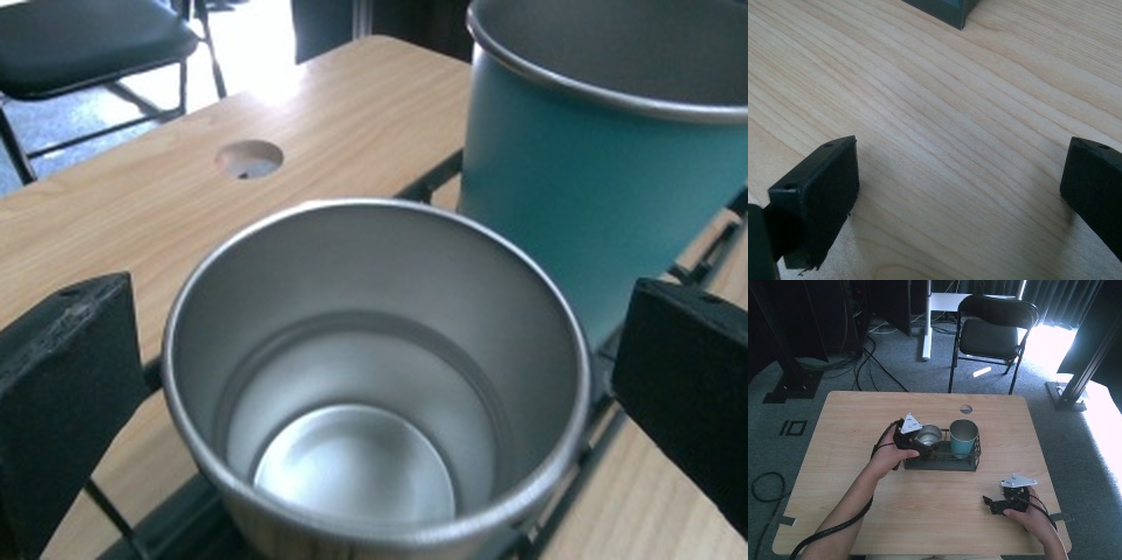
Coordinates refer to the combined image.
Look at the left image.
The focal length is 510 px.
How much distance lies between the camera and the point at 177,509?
0.19 m

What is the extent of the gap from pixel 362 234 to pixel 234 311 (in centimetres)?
3.7

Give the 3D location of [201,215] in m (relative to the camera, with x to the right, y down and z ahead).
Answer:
(-0.109, -0.041, 0.311)

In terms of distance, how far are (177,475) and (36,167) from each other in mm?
1328

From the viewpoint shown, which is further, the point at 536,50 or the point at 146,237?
the point at 146,237

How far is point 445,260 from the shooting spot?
12.6 cm

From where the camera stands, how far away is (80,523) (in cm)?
18.3

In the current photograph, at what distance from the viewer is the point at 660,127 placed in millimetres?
109

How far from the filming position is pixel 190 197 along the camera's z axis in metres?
0.32

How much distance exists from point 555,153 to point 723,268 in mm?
247

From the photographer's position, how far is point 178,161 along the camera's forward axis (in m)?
0.35

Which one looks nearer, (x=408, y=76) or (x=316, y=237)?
(x=316, y=237)

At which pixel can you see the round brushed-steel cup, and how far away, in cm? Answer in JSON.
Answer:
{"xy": [375, 379], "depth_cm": 15.2}

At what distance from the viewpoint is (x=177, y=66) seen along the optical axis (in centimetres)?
172.7

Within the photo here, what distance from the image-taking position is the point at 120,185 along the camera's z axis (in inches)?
12.86

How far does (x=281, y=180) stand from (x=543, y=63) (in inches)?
8.14

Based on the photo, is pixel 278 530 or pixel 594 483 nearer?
pixel 278 530

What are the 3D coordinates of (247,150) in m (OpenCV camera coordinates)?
(-0.096, -0.098, 0.374)
